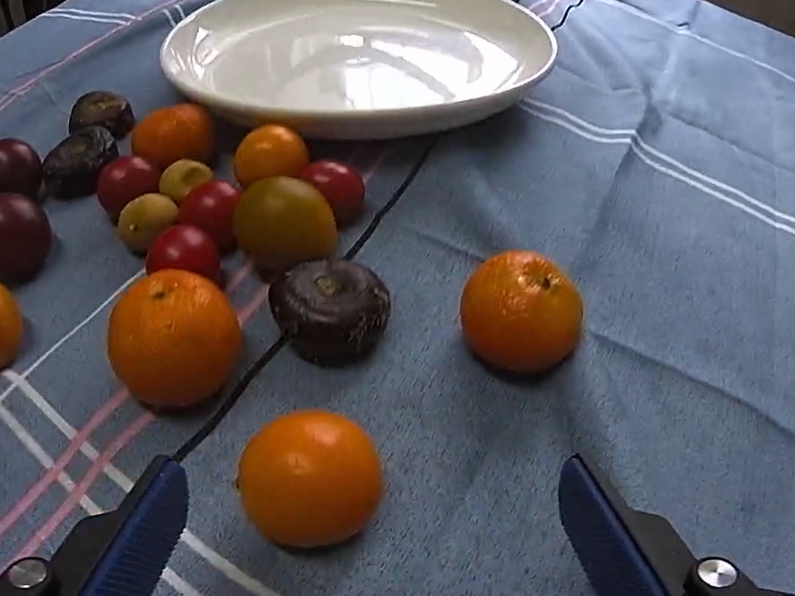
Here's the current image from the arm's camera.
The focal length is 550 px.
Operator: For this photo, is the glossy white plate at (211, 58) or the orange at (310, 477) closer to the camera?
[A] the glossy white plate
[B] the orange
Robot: [B] the orange
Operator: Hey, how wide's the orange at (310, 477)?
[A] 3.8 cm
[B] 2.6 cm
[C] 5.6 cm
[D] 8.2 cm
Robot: [A] 3.8 cm
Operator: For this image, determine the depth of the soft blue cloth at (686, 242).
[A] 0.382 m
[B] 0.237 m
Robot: [B] 0.237 m
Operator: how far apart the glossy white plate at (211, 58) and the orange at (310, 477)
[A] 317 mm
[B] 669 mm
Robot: [A] 317 mm
